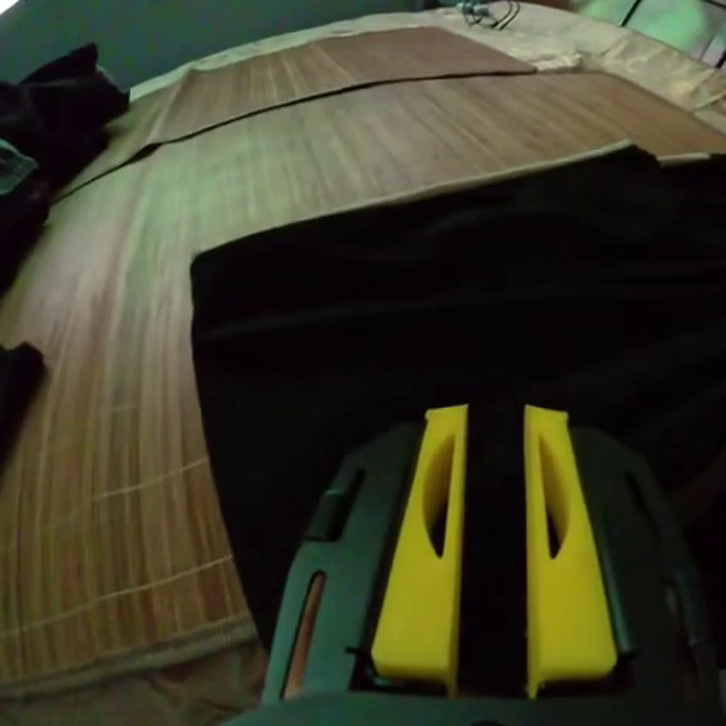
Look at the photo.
the surface at [496, 201] range from camera (mm): 338
camera-to-surface at [260, 662] distance (mm): 192
distance camera to the surface at [569, 82] (mm): 669
distance from camera to the surface at [229, 404] (mm): 274
the surface at [656, 104] distance from lens (mm): 591
the surface at [167, 544] to the surface at [656, 104] straight line (mm): 979
the surface at [167, 544] depth estimate (mm): 234
Distance (the surface at [496, 201], the surface at [556, 69]) (mm): 705
